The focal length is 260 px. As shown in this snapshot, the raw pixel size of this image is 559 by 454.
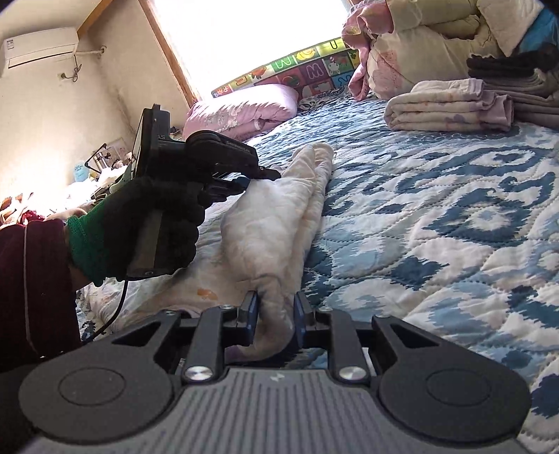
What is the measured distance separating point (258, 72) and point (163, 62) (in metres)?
0.87

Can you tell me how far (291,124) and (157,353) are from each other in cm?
119.0

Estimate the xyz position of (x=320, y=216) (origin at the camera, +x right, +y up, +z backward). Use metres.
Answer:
(0.043, 0.011, -0.271)

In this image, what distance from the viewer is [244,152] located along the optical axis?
0.930ft

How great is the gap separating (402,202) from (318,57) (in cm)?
165.1

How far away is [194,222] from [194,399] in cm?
21.4

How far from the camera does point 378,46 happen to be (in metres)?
0.72

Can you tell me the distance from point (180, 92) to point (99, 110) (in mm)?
813

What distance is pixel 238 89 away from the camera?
5.580 feet

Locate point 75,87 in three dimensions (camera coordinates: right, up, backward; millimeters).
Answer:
(-1776, 1250, -1527)

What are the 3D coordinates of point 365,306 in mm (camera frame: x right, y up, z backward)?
(52, -48, -147)

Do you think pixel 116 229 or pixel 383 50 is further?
pixel 383 50

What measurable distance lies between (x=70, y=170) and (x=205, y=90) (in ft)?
4.07

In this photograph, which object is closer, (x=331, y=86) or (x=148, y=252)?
(x=148, y=252)

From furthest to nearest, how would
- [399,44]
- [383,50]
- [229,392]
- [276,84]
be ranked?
[276,84] > [383,50] > [399,44] > [229,392]

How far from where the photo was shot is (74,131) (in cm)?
153.2

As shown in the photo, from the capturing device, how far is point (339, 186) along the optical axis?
0.32 m

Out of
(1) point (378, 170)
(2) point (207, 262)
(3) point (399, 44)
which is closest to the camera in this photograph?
(2) point (207, 262)

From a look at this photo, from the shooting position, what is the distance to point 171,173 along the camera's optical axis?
0.24 meters

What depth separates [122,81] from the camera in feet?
6.09

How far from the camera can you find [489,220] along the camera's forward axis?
151mm

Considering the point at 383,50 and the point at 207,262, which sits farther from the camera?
the point at 383,50

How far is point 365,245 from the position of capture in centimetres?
19.6
